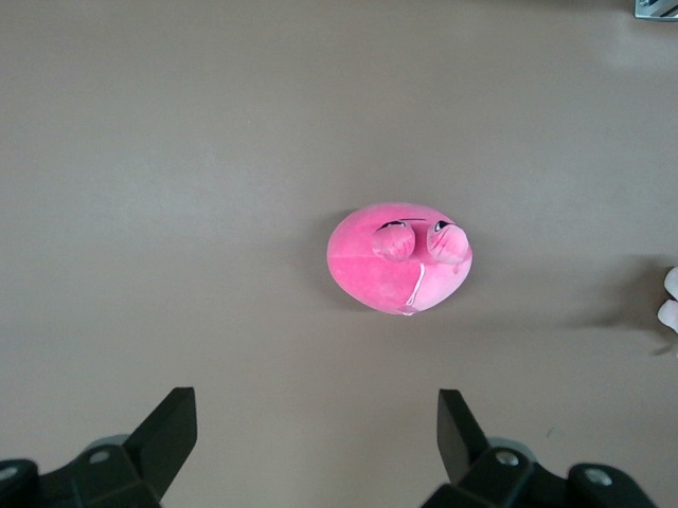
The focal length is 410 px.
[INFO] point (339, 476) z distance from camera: 0.659 metres
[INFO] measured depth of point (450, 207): 0.630 metres
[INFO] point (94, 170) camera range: 0.616 metres
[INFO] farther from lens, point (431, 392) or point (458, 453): point (431, 392)
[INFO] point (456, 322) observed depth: 0.643 metres
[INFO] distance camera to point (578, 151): 0.627 metres
